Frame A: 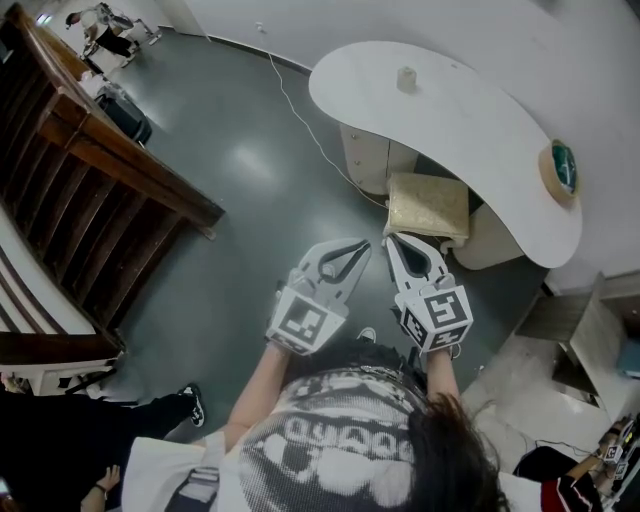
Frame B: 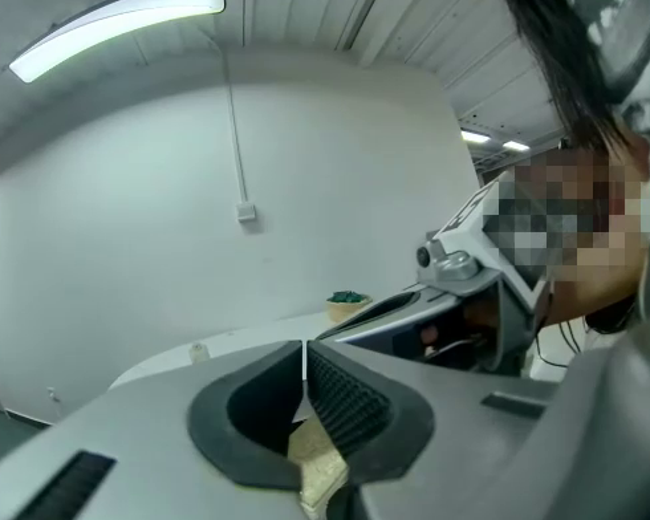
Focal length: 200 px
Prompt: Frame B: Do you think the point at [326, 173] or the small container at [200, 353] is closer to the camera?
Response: The small container at [200, 353].

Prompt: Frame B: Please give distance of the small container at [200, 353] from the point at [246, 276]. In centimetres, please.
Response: 45.1 centimetres.

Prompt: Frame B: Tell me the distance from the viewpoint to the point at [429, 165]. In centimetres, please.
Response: 135.7 centimetres.

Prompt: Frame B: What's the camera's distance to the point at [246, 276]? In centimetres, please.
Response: 96.9 centimetres.

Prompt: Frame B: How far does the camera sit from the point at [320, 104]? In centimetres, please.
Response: 108.1 centimetres.

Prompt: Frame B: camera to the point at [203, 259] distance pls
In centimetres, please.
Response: 90.0 centimetres.

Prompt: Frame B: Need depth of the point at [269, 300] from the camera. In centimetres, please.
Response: 100.9 centimetres.

